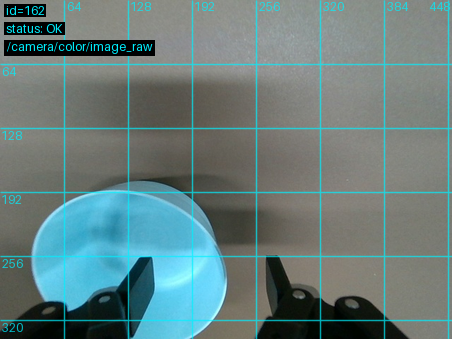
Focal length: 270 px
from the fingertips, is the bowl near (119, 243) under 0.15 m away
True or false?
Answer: True
